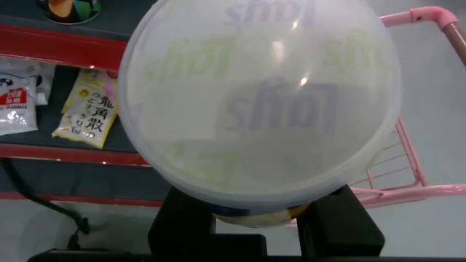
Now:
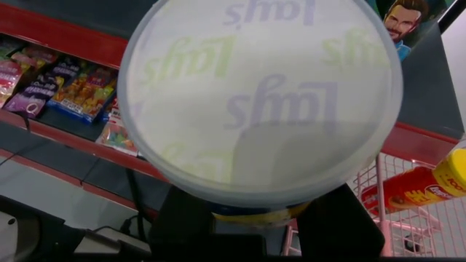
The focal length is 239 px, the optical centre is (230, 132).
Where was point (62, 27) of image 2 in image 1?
out of view
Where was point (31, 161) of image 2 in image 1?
out of view
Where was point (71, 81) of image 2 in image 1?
out of view
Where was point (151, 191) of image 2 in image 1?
[37, 175]
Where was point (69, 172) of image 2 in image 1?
out of view
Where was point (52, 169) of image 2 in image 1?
out of view
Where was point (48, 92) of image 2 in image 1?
out of view
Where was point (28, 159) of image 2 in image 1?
out of view
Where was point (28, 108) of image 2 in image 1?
out of view
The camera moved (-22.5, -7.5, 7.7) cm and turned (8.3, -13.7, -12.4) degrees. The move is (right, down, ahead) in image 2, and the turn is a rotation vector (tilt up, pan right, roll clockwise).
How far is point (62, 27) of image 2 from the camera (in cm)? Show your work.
Same point in image 1: out of view, so can't triangulate
Depth by eye ≈ 31.1 cm
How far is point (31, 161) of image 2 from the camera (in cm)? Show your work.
Same point in image 1: out of view, so can't triangulate
Depth by eye ≈ 107.0 cm
